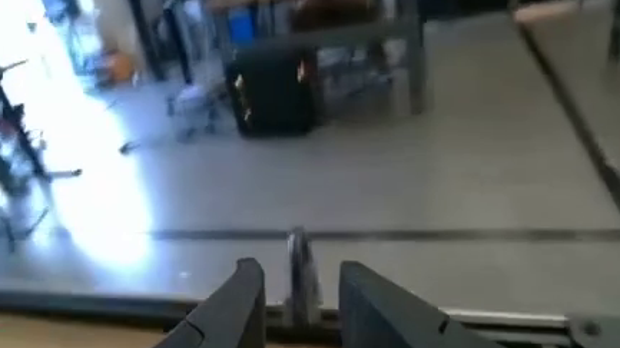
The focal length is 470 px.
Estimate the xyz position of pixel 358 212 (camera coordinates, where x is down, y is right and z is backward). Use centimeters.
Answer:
(17.1, 20.7, -206.2)

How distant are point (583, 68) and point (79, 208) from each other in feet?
10.608

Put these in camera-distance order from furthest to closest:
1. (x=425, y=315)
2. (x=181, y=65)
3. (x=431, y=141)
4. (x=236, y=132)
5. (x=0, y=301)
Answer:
(x=181, y=65) > (x=236, y=132) > (x=431, y=141) > (x=0, y=301) > (x=425, y=315)

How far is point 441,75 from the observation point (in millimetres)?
3521

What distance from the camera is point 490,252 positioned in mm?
1696

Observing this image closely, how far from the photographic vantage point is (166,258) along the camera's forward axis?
1954mm

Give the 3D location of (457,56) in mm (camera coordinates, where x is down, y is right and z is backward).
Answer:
(-929, 1158, -3886)

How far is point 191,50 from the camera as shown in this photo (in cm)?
439.9

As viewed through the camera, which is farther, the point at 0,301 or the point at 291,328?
the point at 0,301

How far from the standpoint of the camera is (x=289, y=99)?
2.917 metres

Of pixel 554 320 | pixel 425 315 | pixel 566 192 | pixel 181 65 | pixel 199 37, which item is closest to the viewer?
pixel 425 315

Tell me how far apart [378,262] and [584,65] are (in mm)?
2352

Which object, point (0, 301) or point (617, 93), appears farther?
point (617, 93)

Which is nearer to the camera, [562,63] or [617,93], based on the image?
[617,93]

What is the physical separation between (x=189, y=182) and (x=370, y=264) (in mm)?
1295

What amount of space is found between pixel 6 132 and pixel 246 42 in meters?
1.849

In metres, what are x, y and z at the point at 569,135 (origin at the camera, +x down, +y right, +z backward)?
(-0.183, 1.249, -2.397)

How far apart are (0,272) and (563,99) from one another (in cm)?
311.0

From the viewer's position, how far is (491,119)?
2.703 meters

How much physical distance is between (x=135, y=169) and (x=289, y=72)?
3.813ft

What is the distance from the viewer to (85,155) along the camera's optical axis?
3.317 m

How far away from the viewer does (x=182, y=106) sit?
384.4 centimetres

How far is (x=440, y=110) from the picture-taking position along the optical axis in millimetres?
2931
